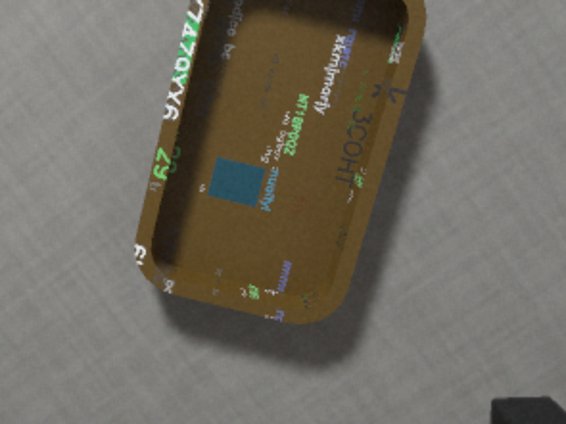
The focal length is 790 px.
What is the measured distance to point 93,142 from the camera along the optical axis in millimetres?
240

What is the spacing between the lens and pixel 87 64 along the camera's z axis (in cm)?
23.5

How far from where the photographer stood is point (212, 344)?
0.835ft

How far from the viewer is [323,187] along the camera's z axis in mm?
244

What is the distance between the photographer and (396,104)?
227mm

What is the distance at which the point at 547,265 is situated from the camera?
0.840 feet

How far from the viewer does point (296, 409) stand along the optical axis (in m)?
0.26

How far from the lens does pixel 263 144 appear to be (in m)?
0.24

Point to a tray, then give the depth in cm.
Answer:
(277,127), 23.9 cm
